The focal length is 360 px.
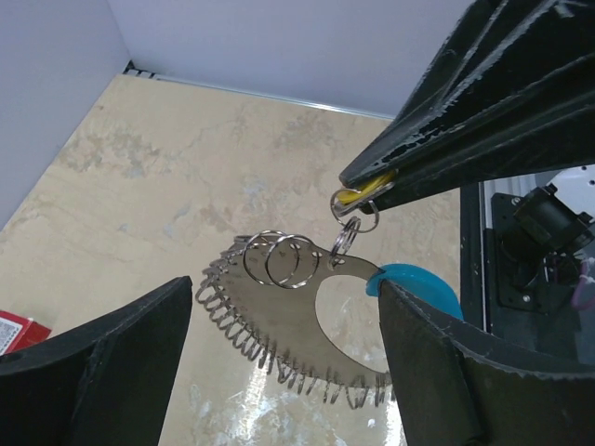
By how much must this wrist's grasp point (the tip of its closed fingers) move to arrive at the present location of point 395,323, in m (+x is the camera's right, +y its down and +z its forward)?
(0.039, 0.008, -0.028)

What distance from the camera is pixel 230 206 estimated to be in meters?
0.590

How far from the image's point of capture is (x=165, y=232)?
56.2 centimetres

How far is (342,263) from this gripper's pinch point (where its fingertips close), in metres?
0.026

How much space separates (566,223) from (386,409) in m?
0.316

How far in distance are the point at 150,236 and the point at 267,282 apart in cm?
46.4

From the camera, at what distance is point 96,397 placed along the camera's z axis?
78 mm

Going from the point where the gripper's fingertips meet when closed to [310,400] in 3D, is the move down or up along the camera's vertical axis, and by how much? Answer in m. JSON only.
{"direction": "down", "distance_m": 0.194}

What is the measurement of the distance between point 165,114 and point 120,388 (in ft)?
2.261

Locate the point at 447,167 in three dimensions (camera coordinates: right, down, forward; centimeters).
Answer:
(4.0, -1.6, 10.1)

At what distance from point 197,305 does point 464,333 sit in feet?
1.527

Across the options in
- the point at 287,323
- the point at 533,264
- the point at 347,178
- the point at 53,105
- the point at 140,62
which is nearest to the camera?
the point at 347,178

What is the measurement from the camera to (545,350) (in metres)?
0.482

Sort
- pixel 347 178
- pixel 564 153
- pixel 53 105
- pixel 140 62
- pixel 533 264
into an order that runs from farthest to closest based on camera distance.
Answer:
1. pixel 140 62
2. pixel 53 105
3. pixel 533 264
4. pixel 347 178
5. pixel 564 153

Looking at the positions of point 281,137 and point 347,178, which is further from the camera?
point 281,137

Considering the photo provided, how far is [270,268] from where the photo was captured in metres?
0.148

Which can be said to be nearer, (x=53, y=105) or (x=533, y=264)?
(x=533, y=264)

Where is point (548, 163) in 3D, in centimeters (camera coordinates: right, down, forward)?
(6.1, -1.5, 8.9)

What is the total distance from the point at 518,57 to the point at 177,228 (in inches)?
21.53

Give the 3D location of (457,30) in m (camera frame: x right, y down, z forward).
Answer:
(0.053, -0.067, 0.123)

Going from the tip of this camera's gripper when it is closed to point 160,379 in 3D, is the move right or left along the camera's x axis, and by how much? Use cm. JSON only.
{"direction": "left", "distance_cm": 3.7}

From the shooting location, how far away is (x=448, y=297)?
14.7 centimetres

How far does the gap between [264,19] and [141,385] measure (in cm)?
68.4

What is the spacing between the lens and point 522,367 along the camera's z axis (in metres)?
0.065

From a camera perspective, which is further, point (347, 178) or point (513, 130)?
point (347, 178)

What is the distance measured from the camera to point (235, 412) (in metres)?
0.441

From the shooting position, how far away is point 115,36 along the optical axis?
72.2 centimetres
